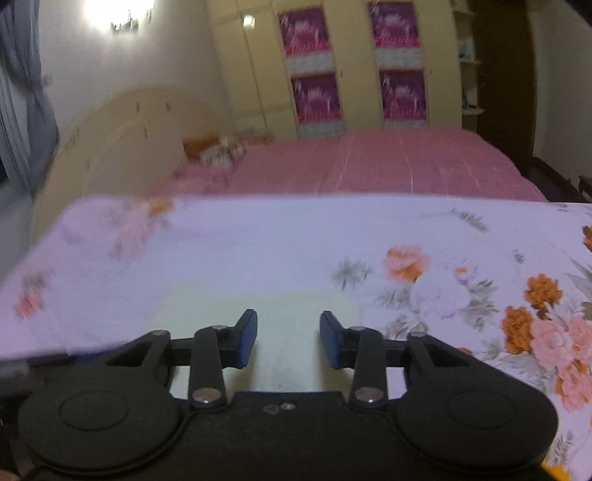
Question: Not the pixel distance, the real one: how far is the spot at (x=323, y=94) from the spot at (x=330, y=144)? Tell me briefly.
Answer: Roughly 0.78 metres in a straight line.

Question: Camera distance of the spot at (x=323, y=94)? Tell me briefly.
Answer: About 2.07 metres from the camera.

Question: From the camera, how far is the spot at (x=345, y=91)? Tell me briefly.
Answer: Close to 2.01 metres.

